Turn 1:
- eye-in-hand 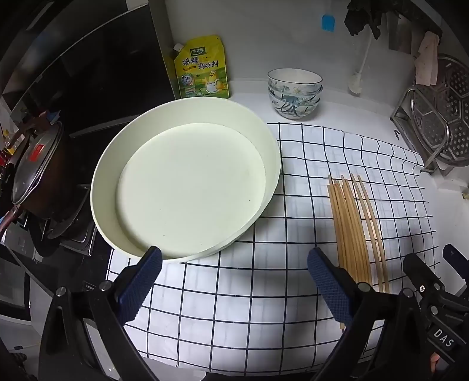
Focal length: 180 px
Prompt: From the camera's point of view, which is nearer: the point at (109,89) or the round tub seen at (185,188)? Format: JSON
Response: {"estimate": "round tub seen at (185,188)"}

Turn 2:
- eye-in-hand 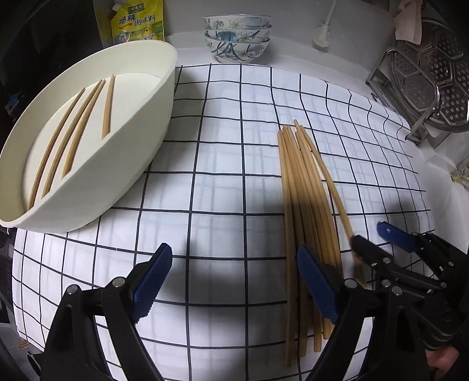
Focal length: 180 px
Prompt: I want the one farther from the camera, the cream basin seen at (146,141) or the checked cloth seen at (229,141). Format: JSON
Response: {"estimate": "checked cloth"}

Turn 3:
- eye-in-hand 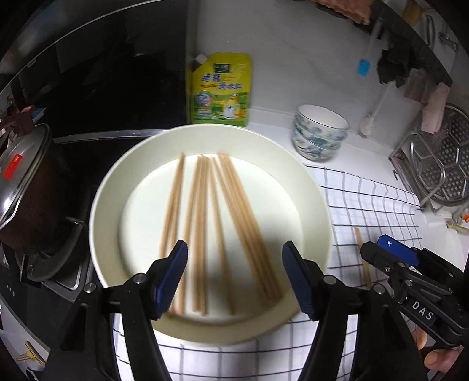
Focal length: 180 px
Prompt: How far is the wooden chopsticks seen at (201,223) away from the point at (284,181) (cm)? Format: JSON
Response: {"estimate_cm": 14.5}

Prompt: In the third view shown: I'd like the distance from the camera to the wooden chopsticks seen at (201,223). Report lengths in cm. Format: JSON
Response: {"estimate_cm": 23.4}

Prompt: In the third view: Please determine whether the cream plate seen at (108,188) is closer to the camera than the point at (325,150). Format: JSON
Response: {"estimate": true}

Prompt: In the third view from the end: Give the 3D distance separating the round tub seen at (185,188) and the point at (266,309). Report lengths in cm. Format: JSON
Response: {"estimate_cm": 21.1}

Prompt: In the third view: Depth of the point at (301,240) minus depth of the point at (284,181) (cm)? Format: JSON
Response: {"estimate_cm": -4.5}

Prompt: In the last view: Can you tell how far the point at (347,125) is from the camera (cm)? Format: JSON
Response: {"estimate_cm": 30.0}

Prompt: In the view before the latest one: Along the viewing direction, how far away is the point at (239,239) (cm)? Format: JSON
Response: {"estimate_cm": 14.7}

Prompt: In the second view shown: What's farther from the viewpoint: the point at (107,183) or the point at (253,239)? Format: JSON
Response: {"estimate": "point at (253,239)"}

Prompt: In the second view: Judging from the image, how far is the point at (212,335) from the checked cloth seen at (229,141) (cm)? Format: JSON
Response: {"estimate_cm": 18.7}

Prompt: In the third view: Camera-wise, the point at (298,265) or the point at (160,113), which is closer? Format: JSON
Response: {"estimate": "point at (298,265)"}

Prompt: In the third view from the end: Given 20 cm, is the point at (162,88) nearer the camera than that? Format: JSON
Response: {"estimate": false}

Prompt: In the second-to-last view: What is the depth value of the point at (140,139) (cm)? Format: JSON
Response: {"estimate_cm": 11.9}

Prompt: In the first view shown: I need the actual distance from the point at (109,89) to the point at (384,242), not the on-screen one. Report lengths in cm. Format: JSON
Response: {"estimate_cm": 70.1}

